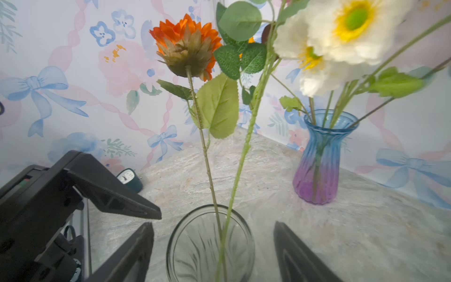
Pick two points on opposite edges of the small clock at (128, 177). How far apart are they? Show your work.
True size ≈ 9.7 cm
Edges: (122, 171), (140, 190)
Size in the image = √((140 - 122)² + (190 - 171)²) = 26 px
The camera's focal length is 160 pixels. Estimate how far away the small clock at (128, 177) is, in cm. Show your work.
Depth = focal length · true size / size in the image = 160 · 9.7 / 26 = 59.7 cm
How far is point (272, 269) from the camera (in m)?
0.325
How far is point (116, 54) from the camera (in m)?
0.521
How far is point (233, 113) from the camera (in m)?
0.232
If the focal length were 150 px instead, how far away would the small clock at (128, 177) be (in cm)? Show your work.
Depth = focal length · true size / size in the image = 150 · 9.7 / 26 = 56.0 cm
